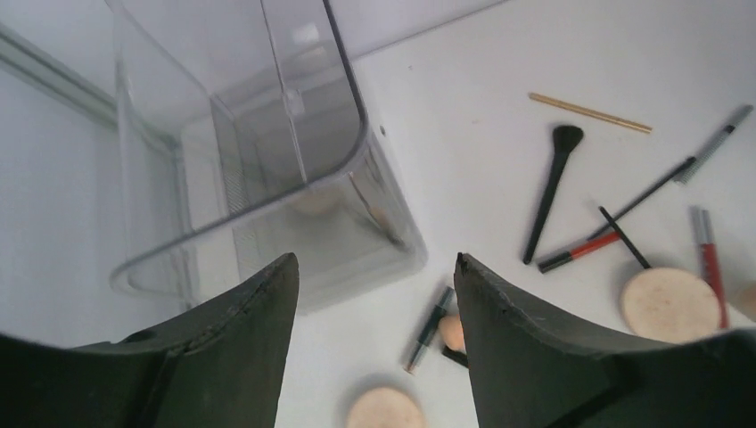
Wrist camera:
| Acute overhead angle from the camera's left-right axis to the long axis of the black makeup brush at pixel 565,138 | 72 deg |
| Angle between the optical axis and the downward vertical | 21 deg |
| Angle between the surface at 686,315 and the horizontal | 11 deg |
